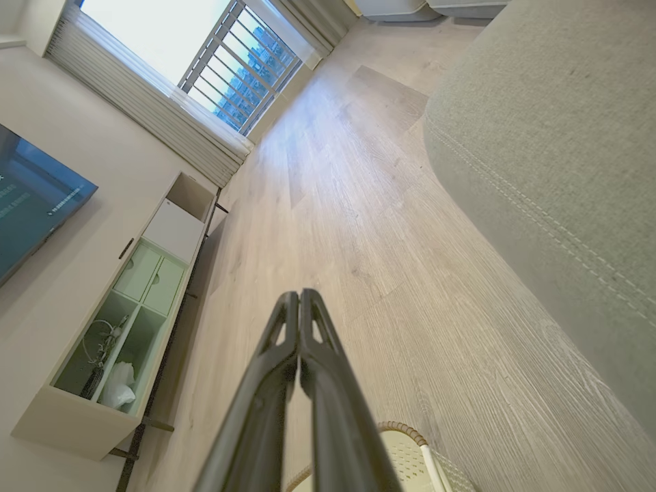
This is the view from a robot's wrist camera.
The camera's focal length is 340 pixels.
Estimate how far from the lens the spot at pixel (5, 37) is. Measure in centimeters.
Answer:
251.9 centimeters
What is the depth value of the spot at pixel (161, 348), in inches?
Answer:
58.0 inches
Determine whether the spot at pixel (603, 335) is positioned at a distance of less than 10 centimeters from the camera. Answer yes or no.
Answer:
no
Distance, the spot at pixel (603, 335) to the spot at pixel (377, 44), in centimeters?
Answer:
225.4 centimeters
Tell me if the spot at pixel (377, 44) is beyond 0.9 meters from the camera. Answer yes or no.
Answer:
yes
